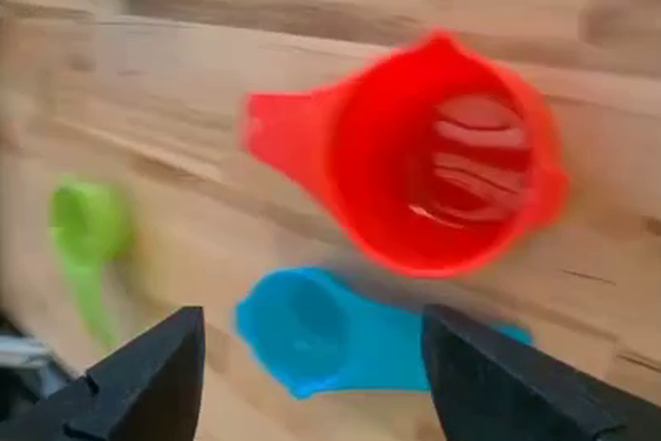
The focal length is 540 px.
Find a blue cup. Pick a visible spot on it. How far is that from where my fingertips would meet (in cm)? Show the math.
Where the fingertips would meet: at (320, 326), depth ≈ 10.9 cm
Blue cup: at (333, 342), depth ≈ 27.2 cm
Ahead = object depth - fingertip depth = 27.2 - 10.9 = 16.3 cm
Right of the fingertips ≈ 2.3 cm
Down from the fingertips ≈ 3.6 cm
Straight-line distance = sqrt(ahead^2 + right^2 + down^2) = sqrt(16.3^2 + 2.3^2 + 3.6^2) = 16.9 cm
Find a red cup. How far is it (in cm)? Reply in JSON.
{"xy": [418, 148], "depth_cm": 23.2}
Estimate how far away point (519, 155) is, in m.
0.206
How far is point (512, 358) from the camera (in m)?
0.079
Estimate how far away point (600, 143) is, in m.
0.190
